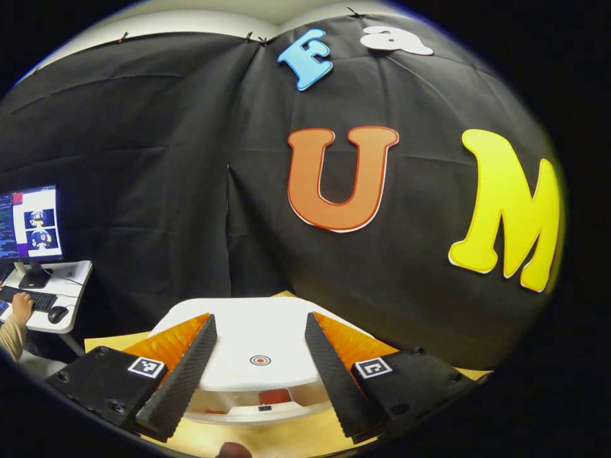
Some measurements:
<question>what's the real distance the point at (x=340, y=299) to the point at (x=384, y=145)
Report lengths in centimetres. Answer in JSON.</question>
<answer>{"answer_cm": 43.0}</answer>
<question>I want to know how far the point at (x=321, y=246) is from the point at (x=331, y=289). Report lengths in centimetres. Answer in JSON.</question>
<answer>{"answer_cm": 13.3}</answer>
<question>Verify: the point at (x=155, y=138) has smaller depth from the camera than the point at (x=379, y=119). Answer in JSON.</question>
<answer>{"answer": false}</answer>
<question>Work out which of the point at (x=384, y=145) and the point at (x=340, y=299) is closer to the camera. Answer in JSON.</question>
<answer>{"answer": "point at (x=384, y=145)"}</answer>
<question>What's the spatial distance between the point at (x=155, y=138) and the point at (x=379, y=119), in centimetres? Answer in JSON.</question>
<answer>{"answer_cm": 69.4}</answer>
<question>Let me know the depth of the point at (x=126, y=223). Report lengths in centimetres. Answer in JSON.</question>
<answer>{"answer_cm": 54.8}</answer>
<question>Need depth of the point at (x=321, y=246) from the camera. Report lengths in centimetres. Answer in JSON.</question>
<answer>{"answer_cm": 51.8}</answer>
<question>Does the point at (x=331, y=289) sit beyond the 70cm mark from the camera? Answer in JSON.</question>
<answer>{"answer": false}</answer>
